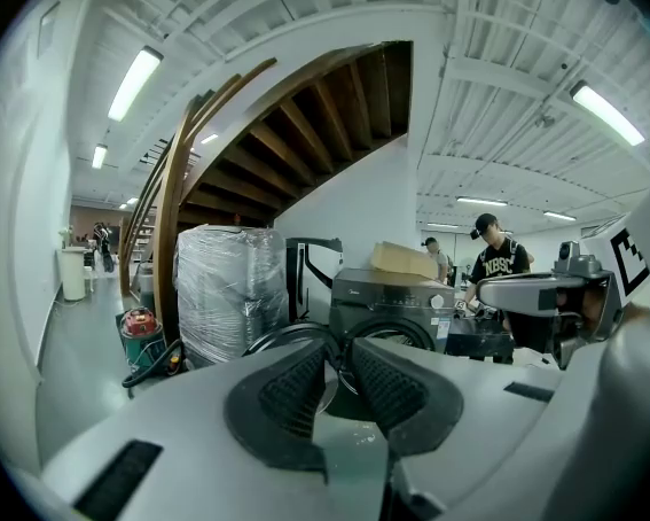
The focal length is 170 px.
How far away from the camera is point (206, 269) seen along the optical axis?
88.7 centimetres

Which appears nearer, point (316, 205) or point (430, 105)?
point (430, 105)

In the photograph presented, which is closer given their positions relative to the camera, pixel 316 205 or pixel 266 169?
pixel 266 169

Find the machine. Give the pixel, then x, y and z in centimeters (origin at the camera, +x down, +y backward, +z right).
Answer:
(394, 297), at (16.8, -72.5, 30.8)

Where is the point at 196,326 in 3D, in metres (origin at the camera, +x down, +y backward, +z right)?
(0.409, -0.916, -0.795)

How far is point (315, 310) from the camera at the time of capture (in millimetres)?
1603

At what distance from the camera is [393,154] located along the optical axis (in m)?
1.808

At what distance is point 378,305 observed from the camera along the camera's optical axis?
2.431ft

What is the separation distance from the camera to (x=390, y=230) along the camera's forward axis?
6.082ft

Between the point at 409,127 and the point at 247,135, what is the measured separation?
1632mm

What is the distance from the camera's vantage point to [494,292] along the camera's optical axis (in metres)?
0.124

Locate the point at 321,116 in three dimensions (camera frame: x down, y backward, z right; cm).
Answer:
(-120.1, -119.3, -4.8)

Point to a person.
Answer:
(494, 265)

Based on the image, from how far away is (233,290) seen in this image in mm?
891

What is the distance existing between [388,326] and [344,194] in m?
1.668

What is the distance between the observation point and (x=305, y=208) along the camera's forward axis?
7.090 ft

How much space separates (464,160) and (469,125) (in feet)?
2.818

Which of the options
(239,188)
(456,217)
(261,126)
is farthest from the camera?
(456,217)

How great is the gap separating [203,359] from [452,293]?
4.830 ft
